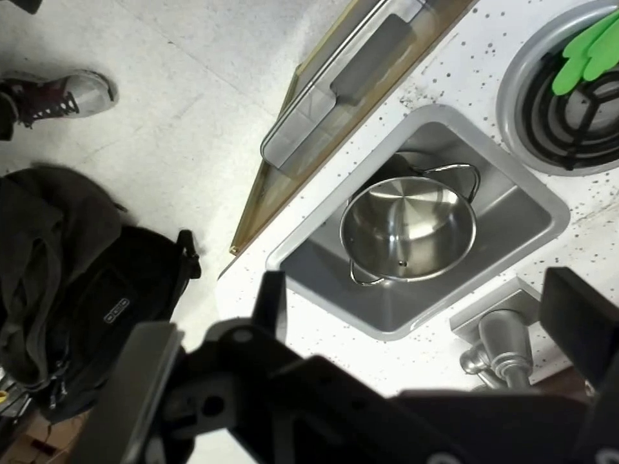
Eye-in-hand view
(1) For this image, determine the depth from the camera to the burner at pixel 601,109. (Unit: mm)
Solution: 347 millimeters
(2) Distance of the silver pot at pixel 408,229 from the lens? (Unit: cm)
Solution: 52.0 centimeters
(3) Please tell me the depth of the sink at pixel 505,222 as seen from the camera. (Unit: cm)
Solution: 47.2 centimeters
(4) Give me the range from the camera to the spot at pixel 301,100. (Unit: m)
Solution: 0.500 meters
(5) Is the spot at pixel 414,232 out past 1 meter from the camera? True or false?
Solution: false
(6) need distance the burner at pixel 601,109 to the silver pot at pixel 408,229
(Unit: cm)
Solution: 22.5 centimeters
